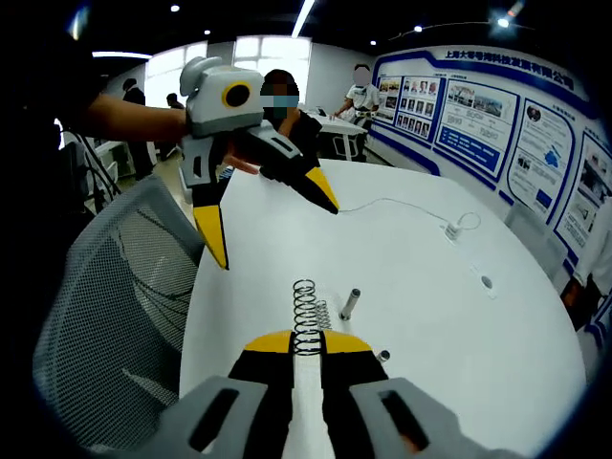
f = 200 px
Quick check: how far is the spot at (331,222) from the spot at (392,257), in feet? Best guess: 0.5 feet.
Is the spot at (317,74) in excess of 20 feet from the lens? No.
How far is the spot at (417,125) located from the spot at (417,147), in feet? ~1.2 feet
The spot at (331,222) closer than the spot at (392,257)? No.
